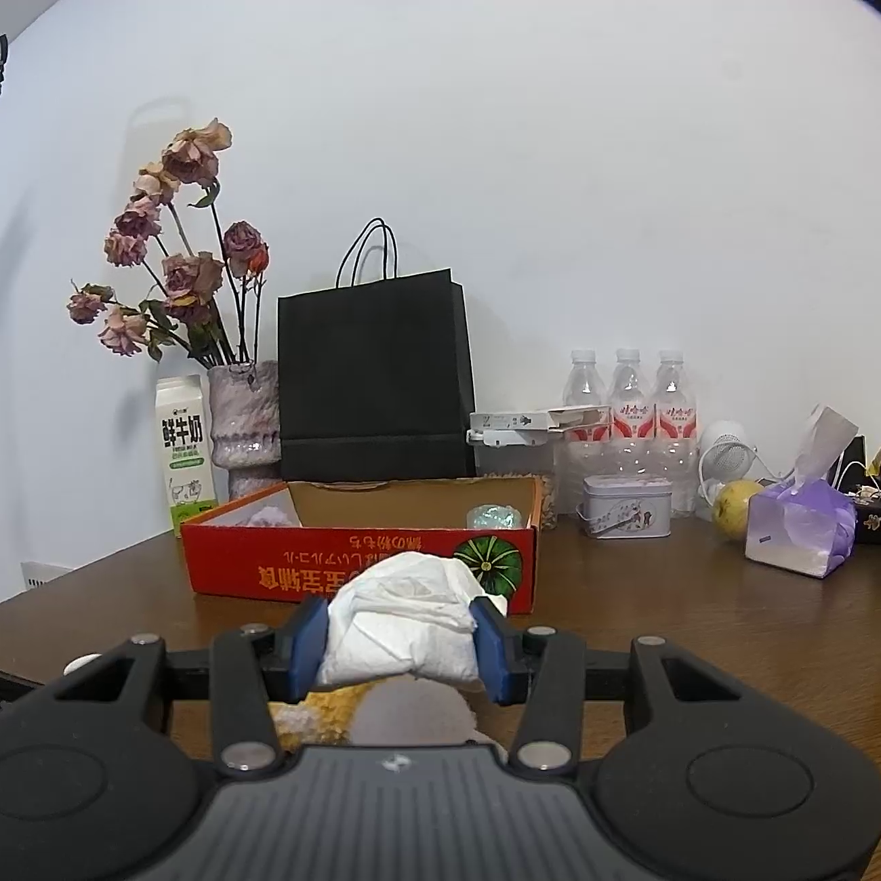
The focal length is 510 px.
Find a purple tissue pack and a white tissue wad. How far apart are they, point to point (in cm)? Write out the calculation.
Purple tissue pack: pixel (802, 530), depth ≈ 35.5 cm
White tissue wad: pixel (402, 616), depth ≈ 12.2 cm
Offset across the image ≈ 37.3 cm
Depth offset = 35.5 − 12.2 = 23.3 cm
Straight-line distance = √(offset across the image² + depth offset²) = √(37.3² + 23.3²) = 44.0 cm
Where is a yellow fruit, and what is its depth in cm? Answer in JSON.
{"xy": [730, 509], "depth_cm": 45.6}
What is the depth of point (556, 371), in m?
0.651
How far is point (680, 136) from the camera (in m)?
0.517
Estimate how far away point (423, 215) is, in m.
0.659
